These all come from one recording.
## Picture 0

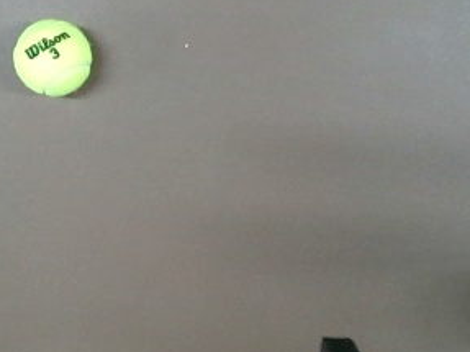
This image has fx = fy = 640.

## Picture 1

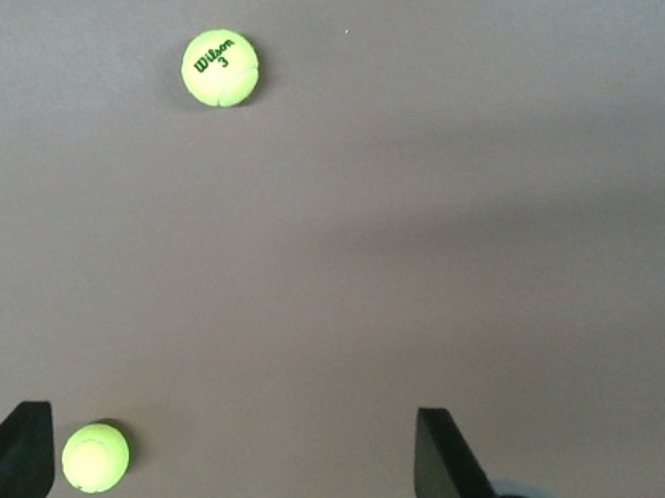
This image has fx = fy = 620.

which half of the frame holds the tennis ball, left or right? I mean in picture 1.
left

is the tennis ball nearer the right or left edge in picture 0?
left

